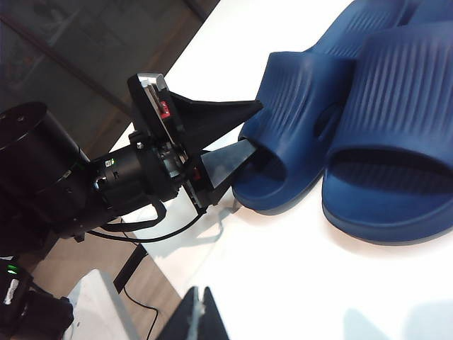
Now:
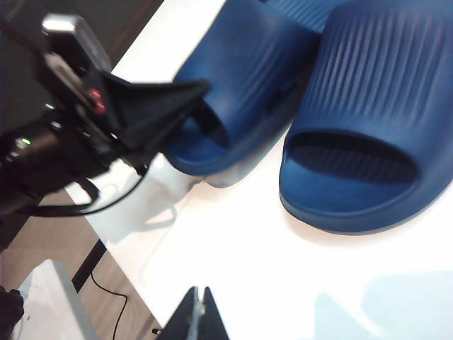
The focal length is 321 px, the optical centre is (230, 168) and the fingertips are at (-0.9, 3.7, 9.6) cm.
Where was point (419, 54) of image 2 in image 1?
out of view
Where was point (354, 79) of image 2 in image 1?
[392, 99]
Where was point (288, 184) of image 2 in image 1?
[331, 198]
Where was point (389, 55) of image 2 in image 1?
[425, 76]
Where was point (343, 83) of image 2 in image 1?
[382, 103]
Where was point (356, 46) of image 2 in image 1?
[392, 70]
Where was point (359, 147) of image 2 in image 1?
[401, 162]
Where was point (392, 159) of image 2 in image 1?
[434, 171]
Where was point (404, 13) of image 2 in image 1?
[437, 38]
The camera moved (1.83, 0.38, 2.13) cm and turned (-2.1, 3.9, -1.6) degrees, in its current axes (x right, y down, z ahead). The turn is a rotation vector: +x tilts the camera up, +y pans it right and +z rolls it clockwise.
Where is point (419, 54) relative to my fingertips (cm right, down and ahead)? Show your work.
In image 1: out of view, so can't triangulate
Depth by eye ≈ 18.3 cm
Right of the camera = (x − centre x) × depth / focal length = (419 − 230) × 18.3 / 321 = 10.8 cm
Down from the camera = (y − centre y) × depth / focal length = (54 − 168) × 18.3 / 321 = -6.5 cm
From the fingertips = (right, down, depth) − fingertips = (10.8, -6.5, 18.3) − (-0.9, 3.7, 9.6) = (11.7, -10.2, 8.7) cm
If I closed now, would that point be between the fingertips? no
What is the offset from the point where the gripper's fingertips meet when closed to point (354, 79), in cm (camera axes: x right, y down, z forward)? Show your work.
In image 1: (392, 99)
Lens distortion: small
Without the rotation = (392, 99) rotated by (2.1, -3.9, 1.6) degrees = (369, 93)
Disparity in x = 369 − 354 = 15 px
Pixels from centre = 369 − 230 = 139 px
Depth = (focal length × move right − pixels from centre × move ahead) / disparity = (321 × 1.83 − 139 × 2.13) / 15 = (587.43 − 296.07) / 15 = 291.36 / 15 = 19.4 cm
Right of the camera = (x − centre x) × depth / focal length = (354 − 230) × 19.4 / 321 = 7.5 cm
Down from the camera = (y − centre y) × depth / focal length = (79 − 168) × 19.4 / 321 = -5.4 cm
From the fingertips = (right, down, depth) − fingertips = (7.5, -5.4, 19.4) − (-0.9, 3.7, 9.6) = (8.4, -9.1, 9.8) cm
If I closed now, would that point be between the fingertips? no
